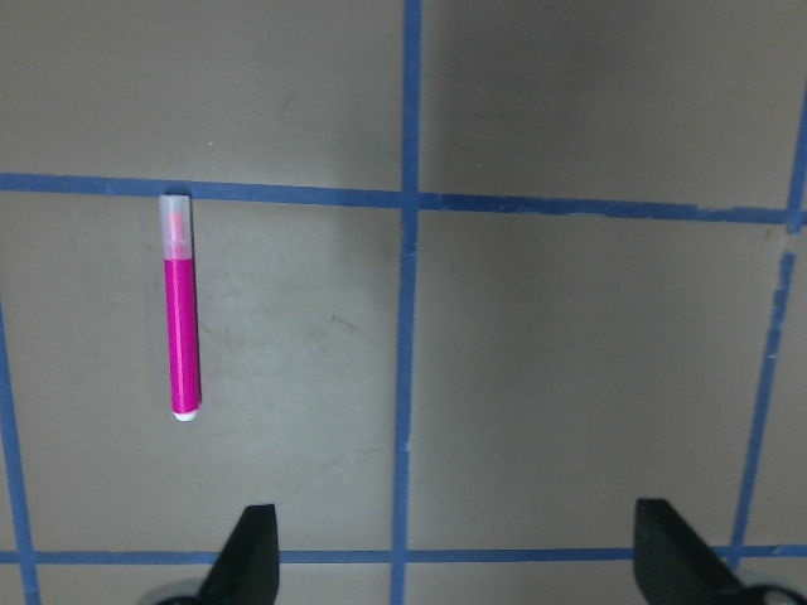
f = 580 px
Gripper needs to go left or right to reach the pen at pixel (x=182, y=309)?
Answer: left
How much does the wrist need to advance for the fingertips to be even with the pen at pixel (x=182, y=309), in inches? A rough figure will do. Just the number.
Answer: 7
